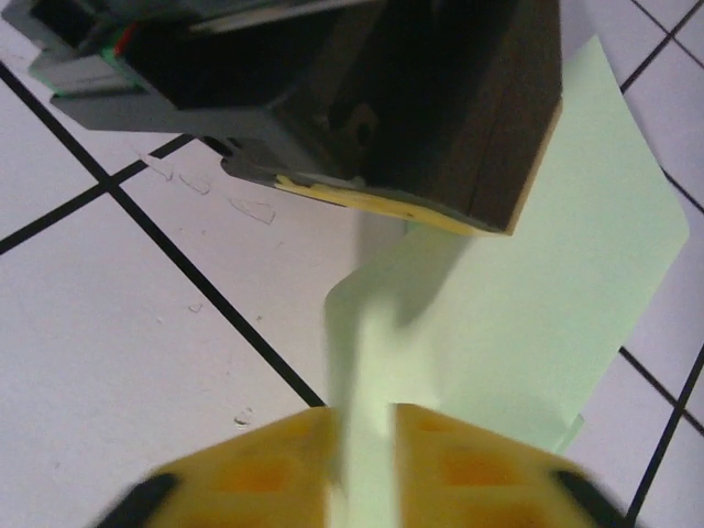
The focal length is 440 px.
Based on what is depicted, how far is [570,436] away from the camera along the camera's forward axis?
0.152 meters

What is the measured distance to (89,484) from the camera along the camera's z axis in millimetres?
109

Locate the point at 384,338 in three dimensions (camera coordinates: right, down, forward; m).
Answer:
(0.011, 0.023, 0.144)

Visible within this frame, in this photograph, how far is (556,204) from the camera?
18.6 centimetres

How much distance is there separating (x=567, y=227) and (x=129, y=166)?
170 millimetres

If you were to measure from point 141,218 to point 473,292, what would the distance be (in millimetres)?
116

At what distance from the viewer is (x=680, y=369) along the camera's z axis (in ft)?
0.577

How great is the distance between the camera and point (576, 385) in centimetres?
15.9

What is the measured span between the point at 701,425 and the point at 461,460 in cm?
15.8

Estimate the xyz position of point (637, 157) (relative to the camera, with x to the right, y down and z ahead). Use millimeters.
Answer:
(141, -55, 212)

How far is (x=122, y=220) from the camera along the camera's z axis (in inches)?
5.23

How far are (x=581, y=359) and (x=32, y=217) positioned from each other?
19.1 cm

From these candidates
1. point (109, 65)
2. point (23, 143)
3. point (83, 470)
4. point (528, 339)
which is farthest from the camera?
point (528, 339)

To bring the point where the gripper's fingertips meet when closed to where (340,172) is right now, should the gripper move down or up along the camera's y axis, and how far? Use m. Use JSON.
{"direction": "up", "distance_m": 0.048}

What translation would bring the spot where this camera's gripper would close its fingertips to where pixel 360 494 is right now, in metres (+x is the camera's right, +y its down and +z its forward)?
(0.000, 0.031, 0.033)

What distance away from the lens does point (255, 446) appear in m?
0.073

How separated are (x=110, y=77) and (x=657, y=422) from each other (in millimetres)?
202

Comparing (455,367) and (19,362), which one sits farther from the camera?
(455,367)

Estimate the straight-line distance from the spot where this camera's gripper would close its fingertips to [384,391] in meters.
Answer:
0.046

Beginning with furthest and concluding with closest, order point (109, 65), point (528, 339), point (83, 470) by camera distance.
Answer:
point (528, 339), point (83, 470), point (109, 65)

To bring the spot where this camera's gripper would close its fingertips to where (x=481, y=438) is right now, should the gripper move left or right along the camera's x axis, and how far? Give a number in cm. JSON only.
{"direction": "right", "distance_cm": 2.0}

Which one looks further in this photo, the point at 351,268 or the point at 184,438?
the point at 351,268

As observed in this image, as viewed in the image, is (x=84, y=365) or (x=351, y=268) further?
(x=351, y=268)

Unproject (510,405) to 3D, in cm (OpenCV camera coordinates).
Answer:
(5.5, 4.7, 14.9)

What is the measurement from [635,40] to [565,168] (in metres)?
0.120

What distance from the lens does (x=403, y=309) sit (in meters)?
0.149

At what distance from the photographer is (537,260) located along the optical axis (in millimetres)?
173
